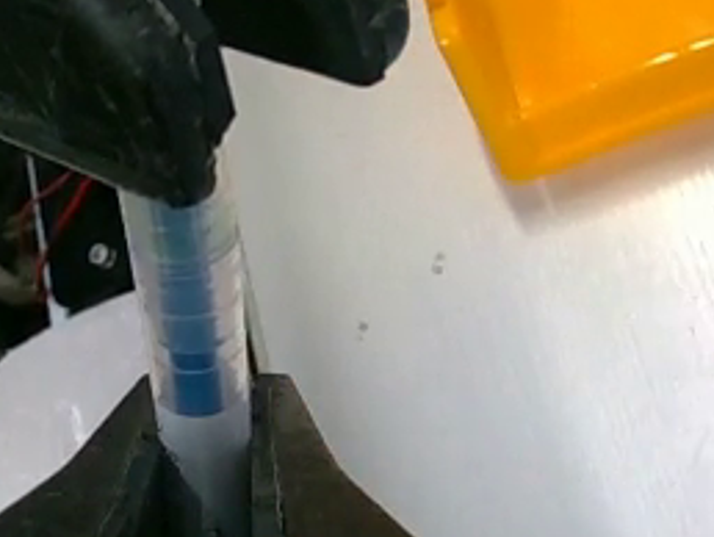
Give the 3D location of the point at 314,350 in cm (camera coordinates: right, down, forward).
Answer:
(-1.9, 3.4, 46.0)

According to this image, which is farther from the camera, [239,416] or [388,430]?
[388,430]

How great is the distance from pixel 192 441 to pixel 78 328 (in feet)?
1.323

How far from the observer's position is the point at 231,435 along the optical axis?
0.391ft

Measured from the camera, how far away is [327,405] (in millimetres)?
451

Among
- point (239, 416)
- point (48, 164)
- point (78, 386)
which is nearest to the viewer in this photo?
point (239, 416)

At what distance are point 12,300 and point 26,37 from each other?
468 millimetres

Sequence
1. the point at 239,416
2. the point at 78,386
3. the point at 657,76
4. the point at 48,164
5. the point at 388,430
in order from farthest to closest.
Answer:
the point at 48,164 > the point at 78,386 > the point at 388,430 > the point at 657,76 > the point at 239,416

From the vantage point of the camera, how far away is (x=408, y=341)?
1.460 ft

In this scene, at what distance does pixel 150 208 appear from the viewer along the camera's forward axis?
100 mm

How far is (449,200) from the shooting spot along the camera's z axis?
17.97 inches

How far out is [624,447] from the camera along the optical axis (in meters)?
0.402

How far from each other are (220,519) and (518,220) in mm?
332

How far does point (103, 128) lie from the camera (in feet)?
0.276

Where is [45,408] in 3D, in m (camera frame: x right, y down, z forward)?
(-0.146, 0.065, 0.497)

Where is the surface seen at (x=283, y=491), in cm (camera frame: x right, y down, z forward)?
(-0.7, 2.0, 10.0)

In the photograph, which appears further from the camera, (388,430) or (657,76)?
(388,430)

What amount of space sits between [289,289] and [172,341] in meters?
0.361

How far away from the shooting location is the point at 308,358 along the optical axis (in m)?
0.460

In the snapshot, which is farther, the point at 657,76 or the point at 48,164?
the point at 48,164

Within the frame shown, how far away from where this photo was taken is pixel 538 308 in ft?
1.408

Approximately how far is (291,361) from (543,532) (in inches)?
4.95
